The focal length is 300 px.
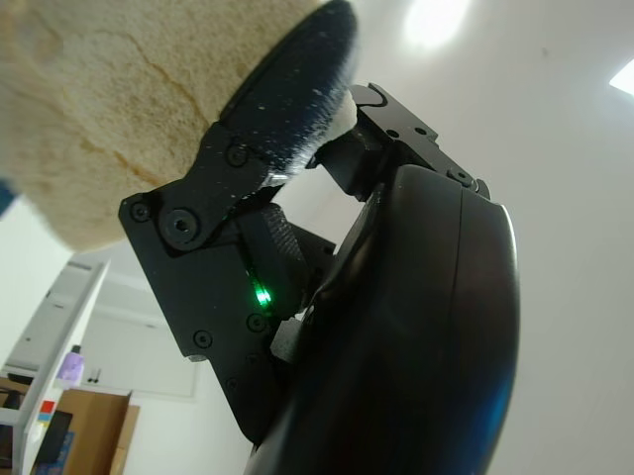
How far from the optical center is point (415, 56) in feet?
10.440

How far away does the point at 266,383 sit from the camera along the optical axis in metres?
0.076

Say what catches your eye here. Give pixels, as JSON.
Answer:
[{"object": "bread", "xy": [118, 110]}]

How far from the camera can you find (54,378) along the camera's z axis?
1100mm

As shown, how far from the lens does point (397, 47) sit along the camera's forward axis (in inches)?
124.00

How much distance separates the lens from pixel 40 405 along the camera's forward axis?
3.197 feet

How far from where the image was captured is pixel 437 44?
123.59 inches

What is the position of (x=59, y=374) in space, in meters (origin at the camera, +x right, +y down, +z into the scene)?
(-0.986, 0.570, 1.170)

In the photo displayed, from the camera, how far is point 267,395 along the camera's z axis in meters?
0.077

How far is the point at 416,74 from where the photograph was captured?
3233 millimetres

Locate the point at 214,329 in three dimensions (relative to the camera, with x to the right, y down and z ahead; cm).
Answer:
(-2.4, 2.5, 7.6)
